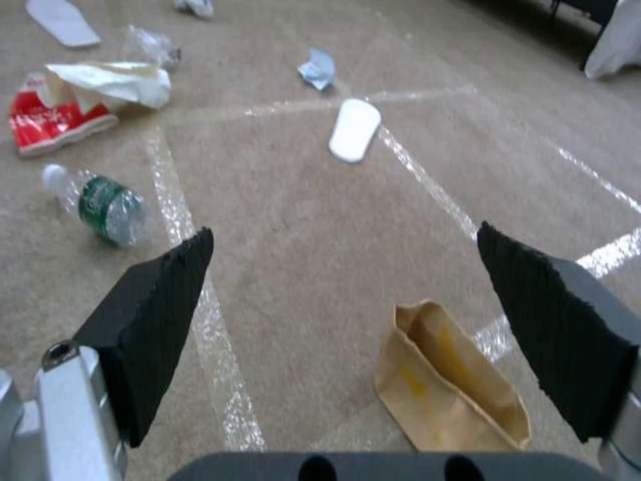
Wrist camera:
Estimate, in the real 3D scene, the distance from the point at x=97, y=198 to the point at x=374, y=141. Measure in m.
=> About 0.604 metres apart.
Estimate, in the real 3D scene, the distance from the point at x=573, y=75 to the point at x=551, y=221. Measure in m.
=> About 1.298 metres apart.
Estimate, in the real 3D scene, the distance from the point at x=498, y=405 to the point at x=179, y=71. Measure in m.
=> About 0.879 metres apart.
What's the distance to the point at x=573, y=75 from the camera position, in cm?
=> Estimated at 165.3 centimetres.
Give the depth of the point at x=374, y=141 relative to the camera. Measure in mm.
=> 828 millimetres.
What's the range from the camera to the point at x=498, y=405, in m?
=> 0.375 metres.
